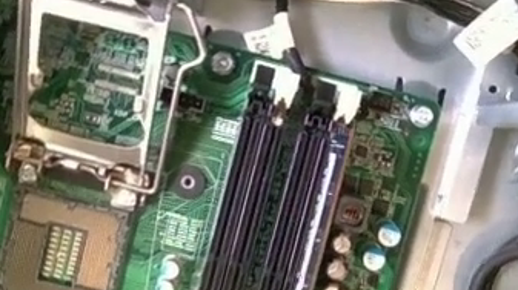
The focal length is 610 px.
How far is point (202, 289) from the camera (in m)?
0.21
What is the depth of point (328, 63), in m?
0.22
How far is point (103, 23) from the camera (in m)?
0.19
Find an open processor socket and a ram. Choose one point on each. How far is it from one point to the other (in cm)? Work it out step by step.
Open processor socket: at (77, 252), depth: about 21.9 cm
Ram: at (320, 229), depth: about 20.2 cm
Difference in the image plane: about 8.6 cm
Depth difference = 21.9 - 20.2 = 1.7 cm
Total distance = sqrt(difference in the image plane^2 + depth difference^2) = sqrt(8.6^2 + 1.7^2) = 8.8 cm
